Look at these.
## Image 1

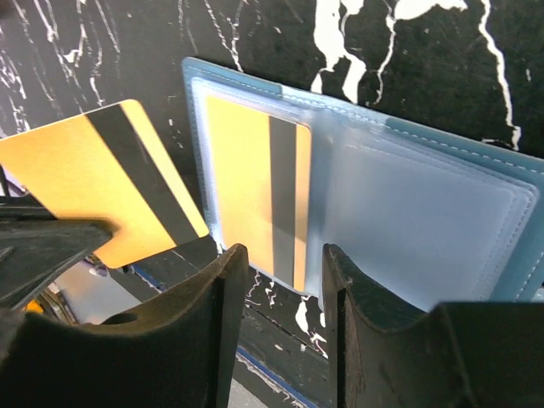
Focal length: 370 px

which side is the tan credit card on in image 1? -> left
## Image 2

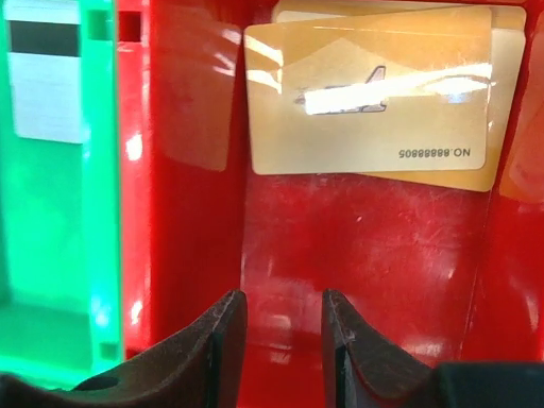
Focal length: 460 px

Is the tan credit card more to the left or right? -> right
